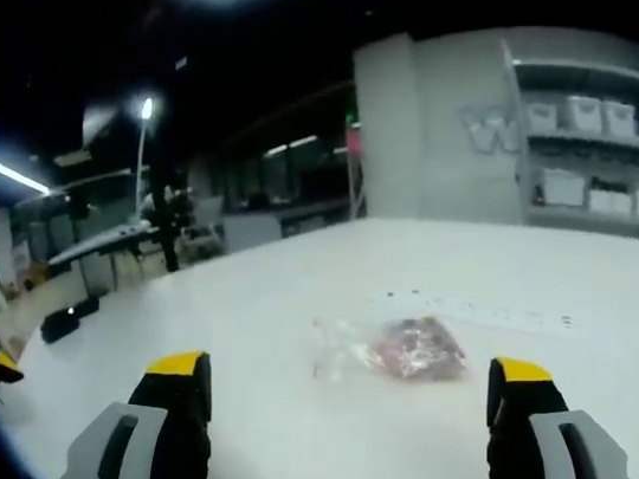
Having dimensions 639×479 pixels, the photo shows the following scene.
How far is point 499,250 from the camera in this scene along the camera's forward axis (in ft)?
1.506

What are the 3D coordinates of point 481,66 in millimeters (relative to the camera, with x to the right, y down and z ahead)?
(1992, -2249, 2095)

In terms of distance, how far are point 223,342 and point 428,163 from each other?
10.555 ft

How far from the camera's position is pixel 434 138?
2.767m

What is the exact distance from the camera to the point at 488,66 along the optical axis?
203.6 centimetres

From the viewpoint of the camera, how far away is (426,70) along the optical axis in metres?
2.520

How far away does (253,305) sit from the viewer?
0.353m

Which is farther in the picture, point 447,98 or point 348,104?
point 348,104

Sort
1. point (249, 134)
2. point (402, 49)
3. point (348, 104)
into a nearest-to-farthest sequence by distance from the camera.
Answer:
1. point (402, 49)
2. point (348, 104)
3. point (249, 134)

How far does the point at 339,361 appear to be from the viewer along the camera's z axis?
0.214 metres

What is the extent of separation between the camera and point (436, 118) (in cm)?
268.6

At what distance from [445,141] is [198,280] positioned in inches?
125.66

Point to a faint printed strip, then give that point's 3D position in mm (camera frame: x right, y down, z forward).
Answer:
[479,310], at (196, 88, 252)

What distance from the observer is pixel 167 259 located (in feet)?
2.142

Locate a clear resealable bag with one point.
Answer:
(393, 351)

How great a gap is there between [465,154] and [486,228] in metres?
2.544

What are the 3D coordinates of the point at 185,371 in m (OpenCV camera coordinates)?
(-0.052, 0.050, 0.075)

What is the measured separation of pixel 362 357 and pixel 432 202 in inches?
123.63

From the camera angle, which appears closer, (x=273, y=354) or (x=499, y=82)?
(x=273, y=354)

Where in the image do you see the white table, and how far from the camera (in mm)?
(303,447), 122 mm
